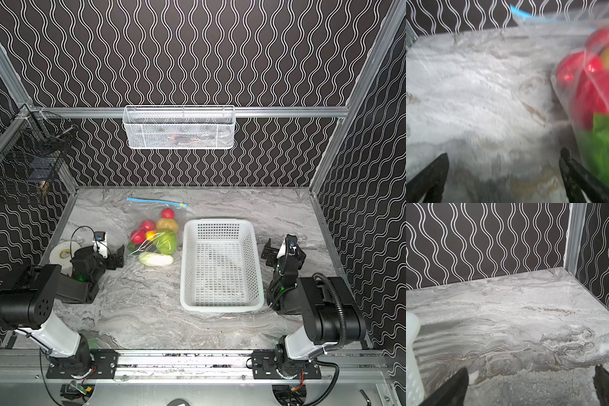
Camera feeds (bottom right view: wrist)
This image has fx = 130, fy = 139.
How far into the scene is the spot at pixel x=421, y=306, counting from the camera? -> about 0.37 m
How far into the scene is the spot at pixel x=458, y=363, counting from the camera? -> about 0.23 m
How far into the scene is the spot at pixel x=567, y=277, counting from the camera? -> about 0.39 m
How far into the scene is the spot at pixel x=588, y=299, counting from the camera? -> about 0.29 m
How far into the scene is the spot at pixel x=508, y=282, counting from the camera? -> about 0.41 m
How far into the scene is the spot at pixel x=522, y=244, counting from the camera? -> about 0.44 m
